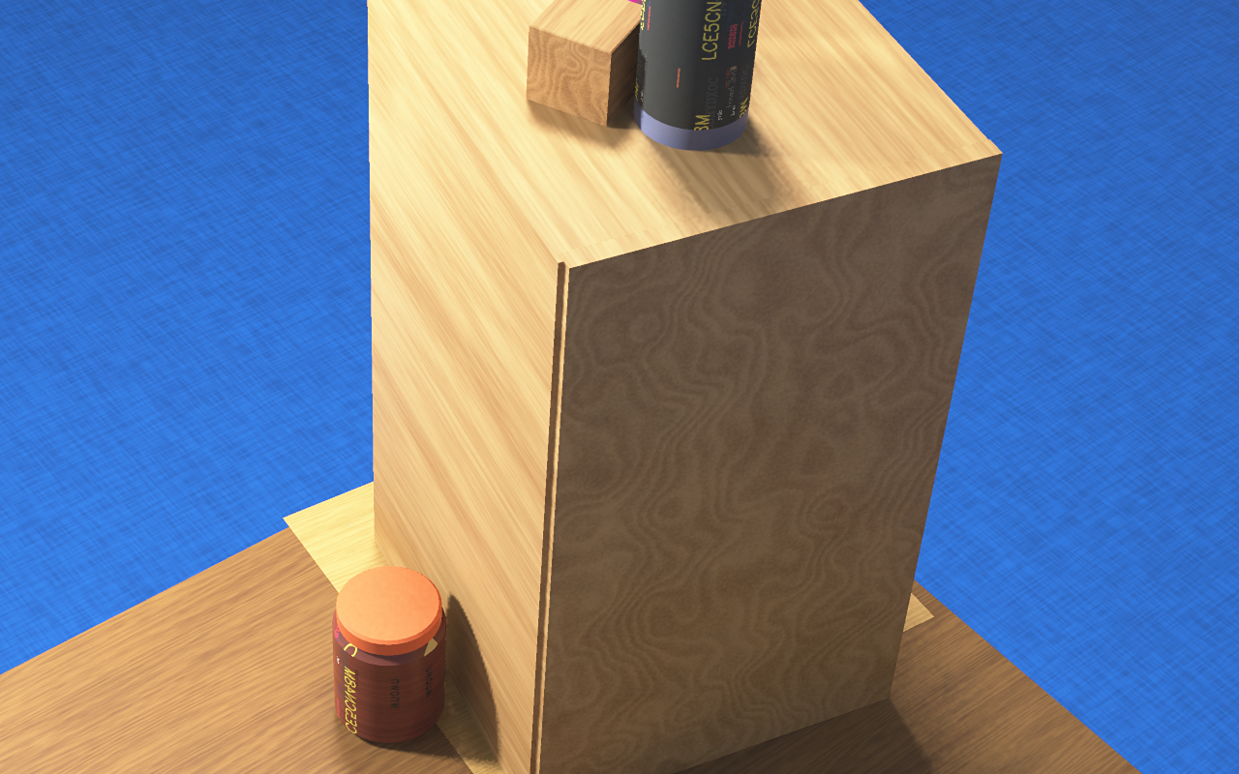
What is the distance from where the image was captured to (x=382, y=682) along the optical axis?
1666 mm

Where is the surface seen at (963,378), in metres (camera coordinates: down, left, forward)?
(-0.011, -0.466, 3.328)

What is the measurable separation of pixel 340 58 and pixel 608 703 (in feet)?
7.581

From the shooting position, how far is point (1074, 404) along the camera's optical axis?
10.837 feet

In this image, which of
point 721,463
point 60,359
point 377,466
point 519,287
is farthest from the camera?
point 60,359

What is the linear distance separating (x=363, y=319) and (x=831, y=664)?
172.8cm

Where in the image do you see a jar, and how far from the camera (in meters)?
(389, 654), 1.651 meters

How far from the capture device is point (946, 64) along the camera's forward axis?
12.679ft

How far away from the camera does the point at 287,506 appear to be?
10.102 ft

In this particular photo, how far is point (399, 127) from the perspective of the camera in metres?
1.538

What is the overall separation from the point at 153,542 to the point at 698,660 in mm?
1519

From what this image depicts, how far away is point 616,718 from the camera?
1638 millimetres

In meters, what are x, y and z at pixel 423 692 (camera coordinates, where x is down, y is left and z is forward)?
(0.210, 0.135, 1.688)

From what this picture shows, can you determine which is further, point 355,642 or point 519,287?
point 355,642

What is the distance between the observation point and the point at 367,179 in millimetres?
3567

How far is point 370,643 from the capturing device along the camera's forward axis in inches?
64.81

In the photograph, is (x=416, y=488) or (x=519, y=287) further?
(x=416, y=488)

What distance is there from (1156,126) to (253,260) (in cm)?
139.9
